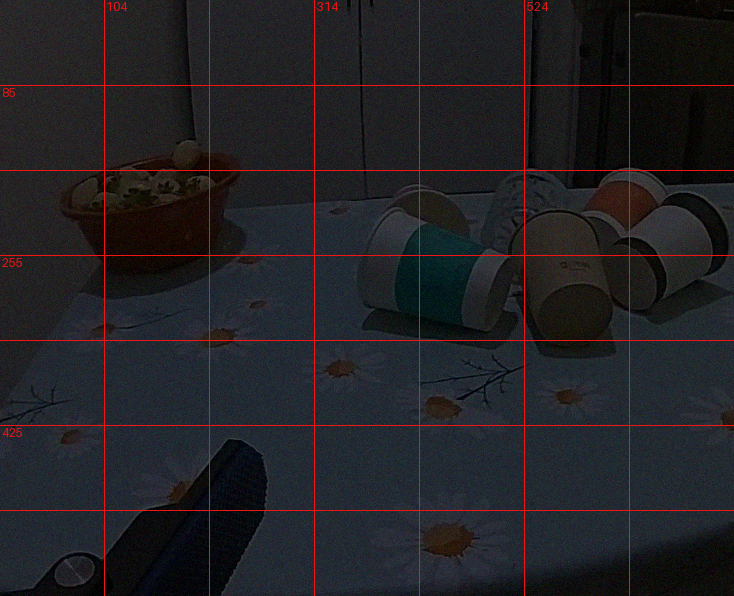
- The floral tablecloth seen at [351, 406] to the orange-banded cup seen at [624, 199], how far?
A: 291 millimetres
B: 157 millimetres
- A
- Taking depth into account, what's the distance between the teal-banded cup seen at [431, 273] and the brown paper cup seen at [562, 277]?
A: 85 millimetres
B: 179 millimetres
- A
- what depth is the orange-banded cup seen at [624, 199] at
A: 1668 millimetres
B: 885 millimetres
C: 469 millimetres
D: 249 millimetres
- C
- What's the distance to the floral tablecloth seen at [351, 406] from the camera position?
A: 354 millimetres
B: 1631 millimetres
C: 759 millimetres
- A
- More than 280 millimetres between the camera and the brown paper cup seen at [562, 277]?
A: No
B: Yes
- B
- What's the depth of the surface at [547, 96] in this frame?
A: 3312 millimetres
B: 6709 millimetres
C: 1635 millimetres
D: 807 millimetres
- C
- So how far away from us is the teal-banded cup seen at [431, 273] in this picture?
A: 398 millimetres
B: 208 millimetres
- A
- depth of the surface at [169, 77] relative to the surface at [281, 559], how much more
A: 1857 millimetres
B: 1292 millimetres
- B
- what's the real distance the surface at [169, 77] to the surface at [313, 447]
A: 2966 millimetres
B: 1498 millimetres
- B
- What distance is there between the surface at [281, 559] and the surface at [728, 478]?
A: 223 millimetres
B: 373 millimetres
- A
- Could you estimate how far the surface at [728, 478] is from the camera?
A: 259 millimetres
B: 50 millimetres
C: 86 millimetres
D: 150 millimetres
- A
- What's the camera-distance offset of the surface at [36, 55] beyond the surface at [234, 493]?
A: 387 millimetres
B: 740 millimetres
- B
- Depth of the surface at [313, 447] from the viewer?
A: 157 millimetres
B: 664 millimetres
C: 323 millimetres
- C
